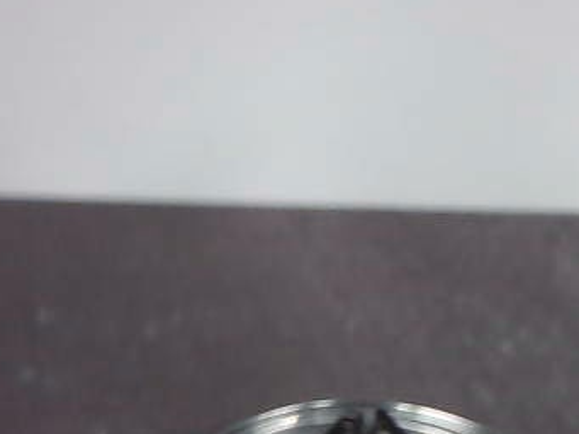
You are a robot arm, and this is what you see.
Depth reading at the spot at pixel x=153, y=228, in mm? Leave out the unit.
784

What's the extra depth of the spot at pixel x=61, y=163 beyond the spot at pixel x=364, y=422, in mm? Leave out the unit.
666

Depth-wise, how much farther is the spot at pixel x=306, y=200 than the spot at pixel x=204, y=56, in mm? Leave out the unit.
117

